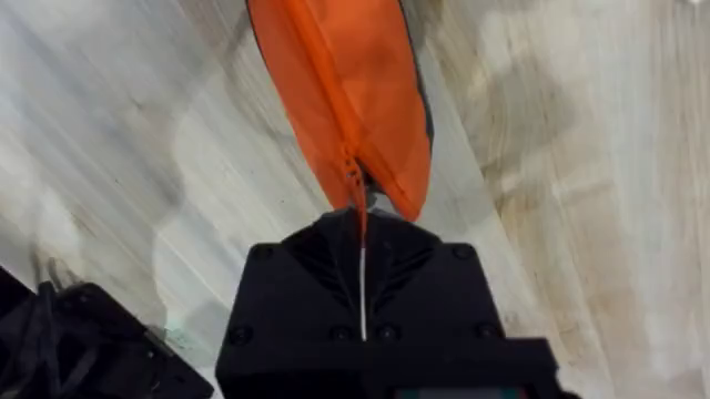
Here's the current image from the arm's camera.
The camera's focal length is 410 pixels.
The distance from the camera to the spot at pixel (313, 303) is 5.4in.
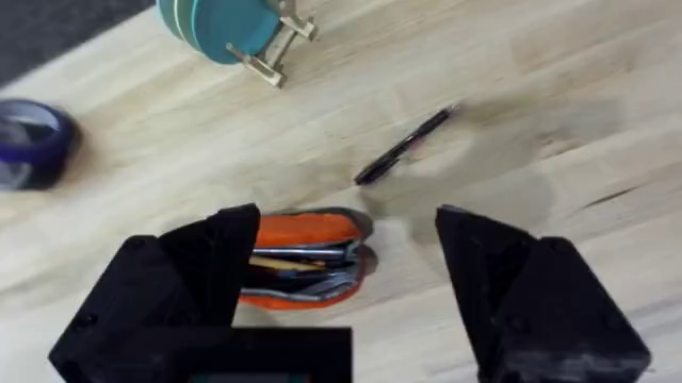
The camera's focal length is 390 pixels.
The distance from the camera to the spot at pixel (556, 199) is 15.8in.
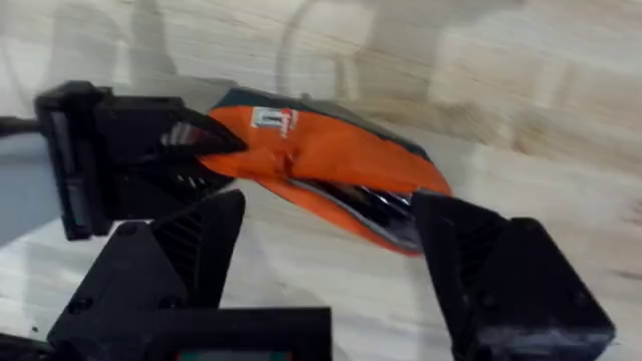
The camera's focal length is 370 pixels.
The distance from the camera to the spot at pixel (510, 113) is 13.7in.
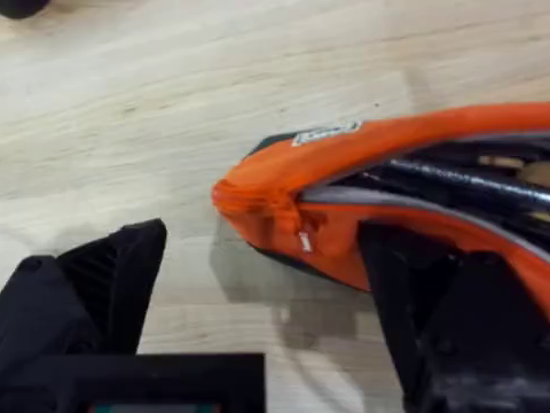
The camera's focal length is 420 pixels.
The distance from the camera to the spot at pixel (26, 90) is 13.5in.
